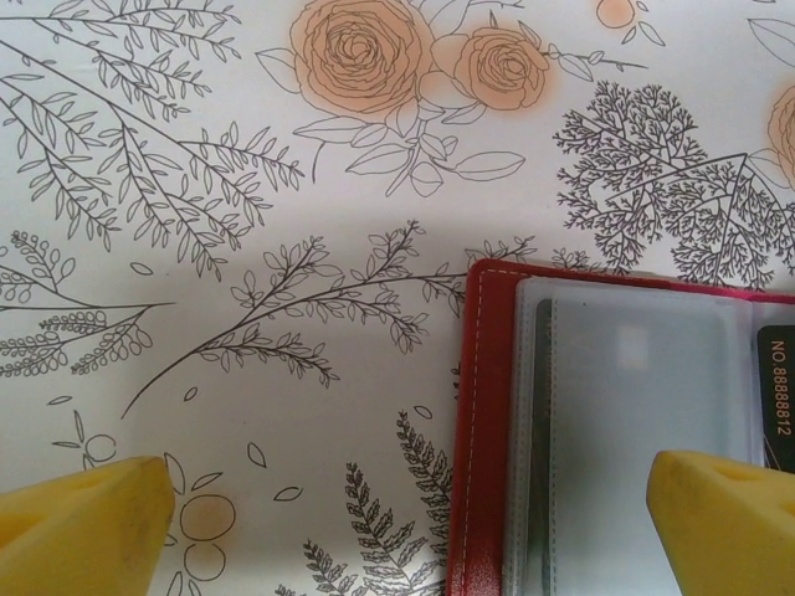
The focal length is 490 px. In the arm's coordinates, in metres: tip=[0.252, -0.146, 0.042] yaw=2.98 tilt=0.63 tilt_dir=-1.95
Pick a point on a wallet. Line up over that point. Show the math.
Wallet: pixel (594, 371)
Going straight down, the gripper lands at: (392, 452)
Gap right in the image ≈ 0.055 m
Gap up in the image ≈ 0.019 m
Image right, in the arm's axes = (cos(yaw), sin(yaw)) = (cos(2.98), sin(2.98)) = (-0.987, 0.161)
Image up, in the arm's axes = (-sin(yaw), cos(yaw)) = (-0.161, -0.987)
Move = gap right * image right + gap up * image up = 0.055 * (-0.987, 0.161) + 0.019 * (-0.161, -0.987) = (-0.057, -0.010) m
Target = tip + move = (0.252, -0.146) + (-0.057, -0.010) = (0.195, -0.156) m
Distance to move = sqrt((-0.057)^2 + (-0.010)^2) = 0.058 m
Already lined up (within 0.02 m)? 0.058 >= 0.02, so no
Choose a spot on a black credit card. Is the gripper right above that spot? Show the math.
Black credit card: pixel (776, 338)
Going straight down, the gripper lands at: (392, 452)
Gap right in the image ≈ 0.107 m
Gap up in the image ≈ 0.028 m
Image right, in the arm's axes = (cos(yaw), sin(yaw)) = (cos(2.98), sin(2.98)) = (-0.987, 0.161)
Image up, in the arm's axes = (-sin(yaw), cos(yaw)) = (-0.161, -0.987)
Move = gap right * image right + gap up * image up = 0.107 * (-0.987, 0.161) + 0.028 * (-0.161, -0.987) = (-0.110, -0.010) m
Target = tip + move = (0.252, -0.146) + (-0.110, -0.010) = (0.142, -0.156) m
Distance to move = sqrt((-0.110)^2 + (-0.010)^2) = 0.110 m
Lined up (within 0.02 m)? 0.110 >= 0.02, so no
